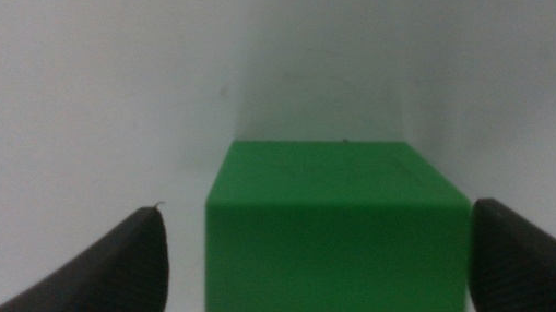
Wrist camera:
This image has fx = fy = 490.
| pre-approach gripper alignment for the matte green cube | right 0.1 inches / up 0.6 inches |
